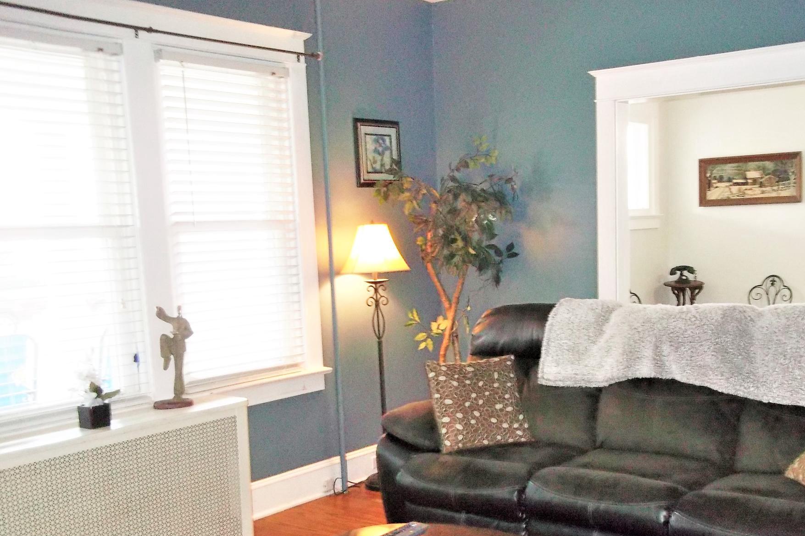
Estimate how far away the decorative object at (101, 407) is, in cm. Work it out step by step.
Edges: (96, 382), (82, 428)
Actual size ≈ 19.3 cm
Apparent size = √((96 − 82)² + (428 − 382)²) = 48 px
Focal length ≈ 870 px
Distance = focal length × actual size / apparent size = 870 × 19.3 / 48 = 349.8 cm
